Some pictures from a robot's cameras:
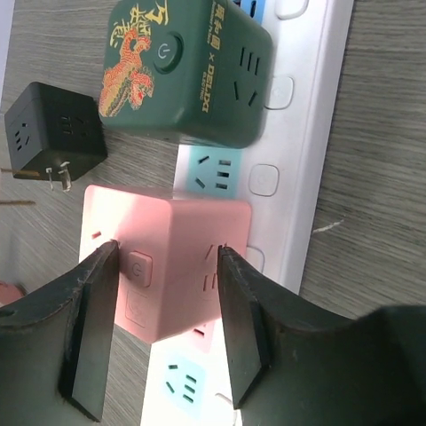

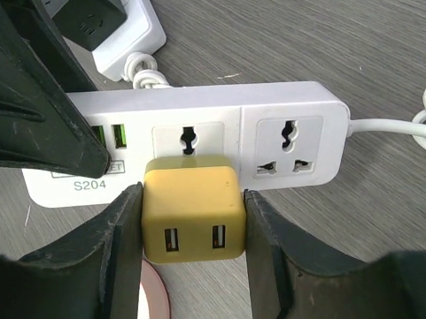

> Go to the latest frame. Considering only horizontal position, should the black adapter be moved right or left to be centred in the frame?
right
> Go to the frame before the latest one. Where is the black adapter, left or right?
left
